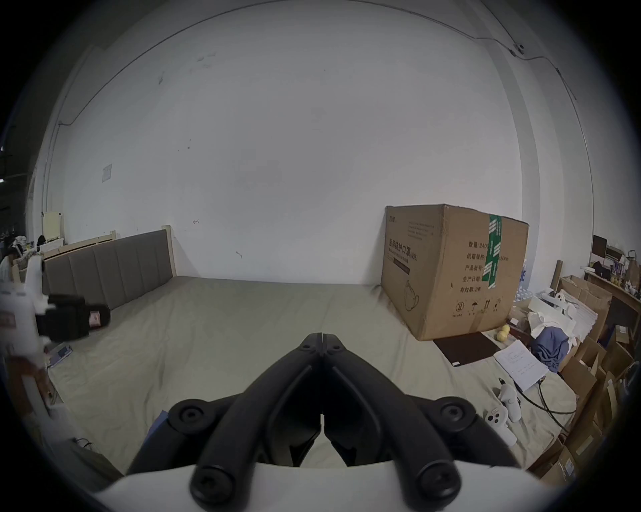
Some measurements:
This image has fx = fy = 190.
Does pixel <428, 170> fall at a range of less than 40 cm from the camera? Reply YES or NO.
NO.

Does pixel <232, 215> fall at a range of less than 50 cm from the camera? Reply YES or NO.
NO.

Does pixel <346, 321> fall at a range of less than 130 cm from the camera? Reply YES or NO.
YES.

Does pixel <297, 135> fall at a range of less than 250 cm from the camera? Reply YES or NO.
YES.

